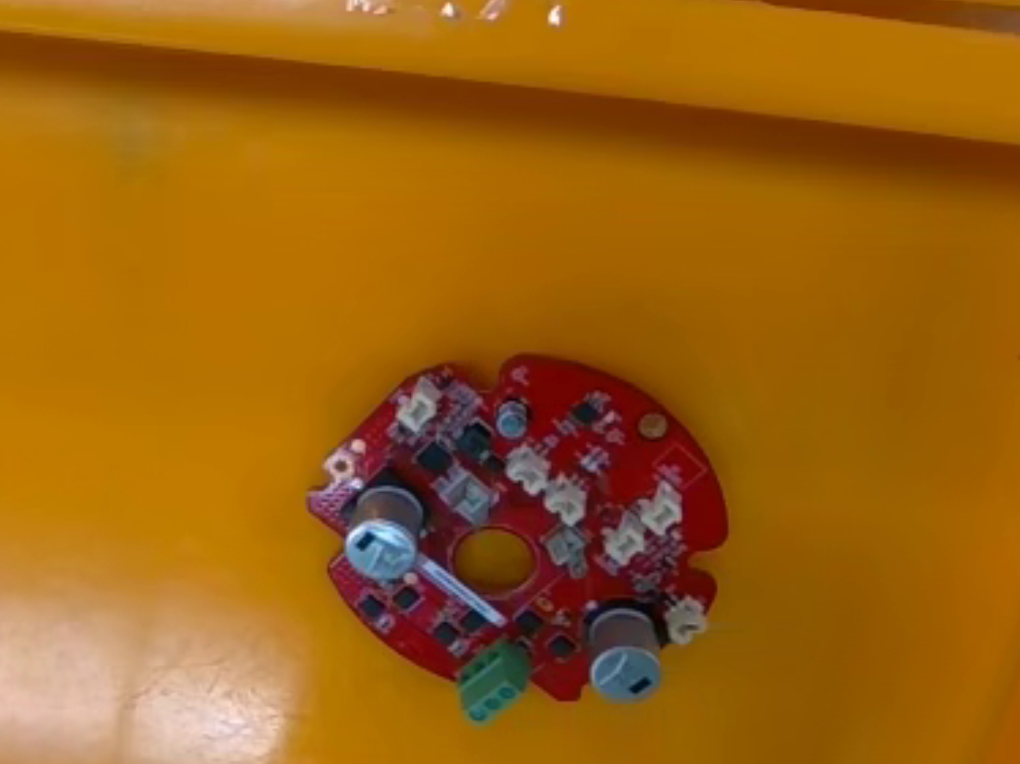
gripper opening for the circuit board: 89 millimeters
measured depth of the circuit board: 245 millimeters
